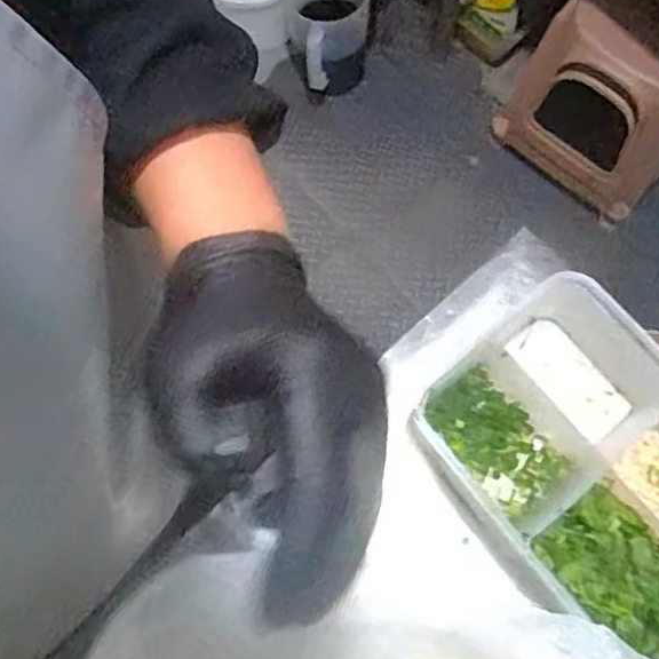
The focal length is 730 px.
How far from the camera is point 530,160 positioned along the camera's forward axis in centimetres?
137.8

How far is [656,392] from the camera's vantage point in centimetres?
47.6

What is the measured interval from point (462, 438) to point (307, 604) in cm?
29.7

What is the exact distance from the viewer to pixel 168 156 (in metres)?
0.292

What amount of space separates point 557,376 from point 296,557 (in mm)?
355

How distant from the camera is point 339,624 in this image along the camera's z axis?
0.387 m

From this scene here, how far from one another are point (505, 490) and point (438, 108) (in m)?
1.140

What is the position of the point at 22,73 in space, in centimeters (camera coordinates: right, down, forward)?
(-7.7, -6.5, 18.6)

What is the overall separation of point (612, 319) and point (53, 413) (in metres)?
0.356

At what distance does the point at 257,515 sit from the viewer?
0.777ft

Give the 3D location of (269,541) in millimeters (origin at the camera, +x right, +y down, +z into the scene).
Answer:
(-18, 66, 238)

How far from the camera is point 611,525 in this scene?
1.482 ft

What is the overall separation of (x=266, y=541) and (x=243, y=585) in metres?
0.017

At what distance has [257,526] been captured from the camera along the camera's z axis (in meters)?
0.238

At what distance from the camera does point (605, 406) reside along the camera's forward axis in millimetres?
527

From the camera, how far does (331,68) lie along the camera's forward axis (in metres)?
1.371

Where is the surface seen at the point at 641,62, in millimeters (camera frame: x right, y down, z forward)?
(479, -410, 1062)
